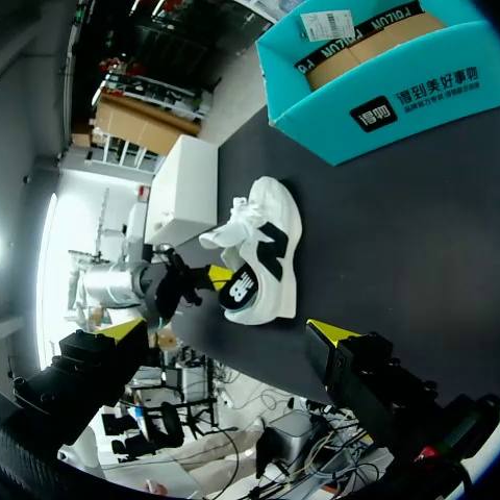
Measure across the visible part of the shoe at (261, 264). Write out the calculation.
Physical span: about 23.8 cm
Edge pixels: (239, 198), (279, 315)
Span in pixels = sqrt((279 - 239)^2 + (315 - 198)^2) = 124 px
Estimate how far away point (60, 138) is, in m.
3.445
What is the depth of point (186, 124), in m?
3.103
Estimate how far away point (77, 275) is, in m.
1.465
